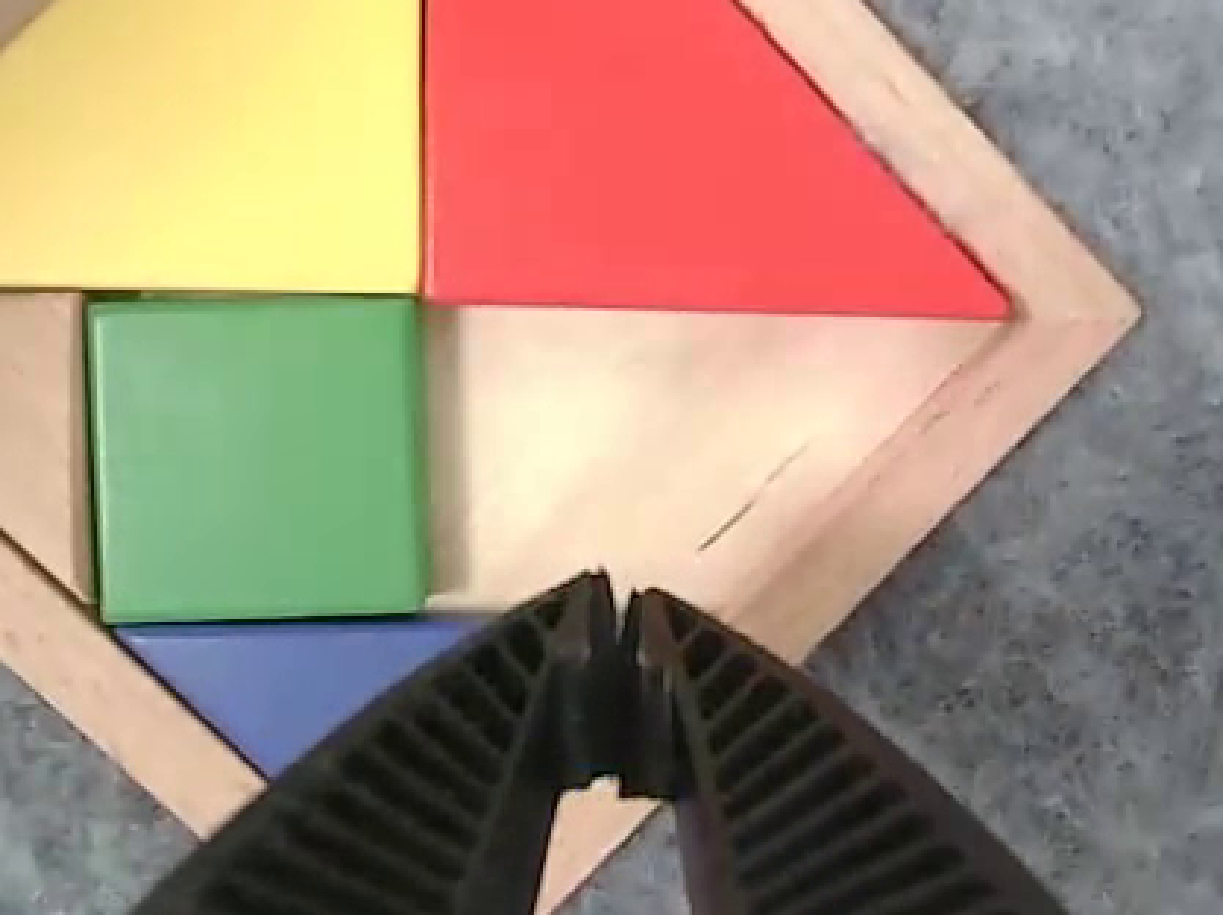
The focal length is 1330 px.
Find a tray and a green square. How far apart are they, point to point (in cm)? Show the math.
Tray: pixel (1045, 309), depth ~ 16.5 cm
Green square: pixel (256, 456), depth ~ 15.4 cm
Gap in the image plane ~ 9.6 cm
Depth gap = 16.5 - 15.4 = 1.1 cm
Distance = sqrt(gap in the image plane**2 + depth gap**2) = sqrt(9.6**2 + 1.1**2) = 9.7 cm
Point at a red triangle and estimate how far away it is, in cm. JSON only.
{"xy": [637, 92], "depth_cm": 15.5}
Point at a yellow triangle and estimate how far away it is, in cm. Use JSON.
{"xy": [197, 92], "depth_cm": 15.0}
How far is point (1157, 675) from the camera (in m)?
0.17
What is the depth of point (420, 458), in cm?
15.7
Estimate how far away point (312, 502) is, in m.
0.15
